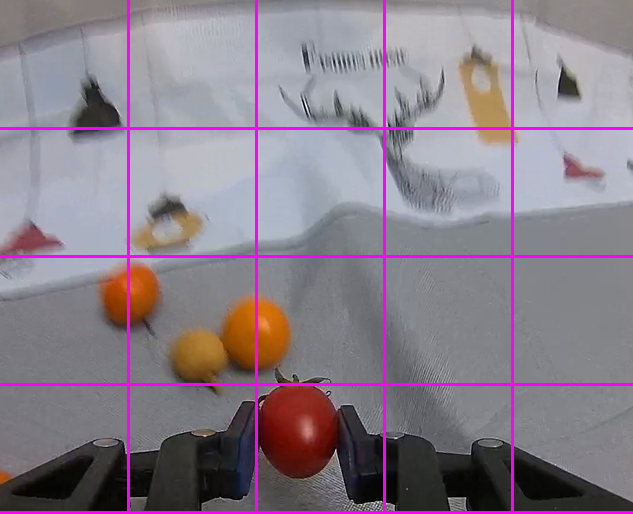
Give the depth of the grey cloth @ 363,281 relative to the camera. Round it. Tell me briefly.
About 0.28 m.

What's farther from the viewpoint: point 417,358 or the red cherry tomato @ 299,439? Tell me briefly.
Looks like point 417,358.

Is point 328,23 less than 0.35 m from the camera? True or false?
false

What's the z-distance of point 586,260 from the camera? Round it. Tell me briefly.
About 0.33 m.

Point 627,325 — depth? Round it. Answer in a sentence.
It's 0.27 m away.

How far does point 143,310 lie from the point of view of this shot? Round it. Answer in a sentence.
That's 0.25 m.

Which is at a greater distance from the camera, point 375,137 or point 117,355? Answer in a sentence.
Point 375,137 is farther.

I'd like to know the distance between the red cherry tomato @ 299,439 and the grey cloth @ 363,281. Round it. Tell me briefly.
~0.17 m

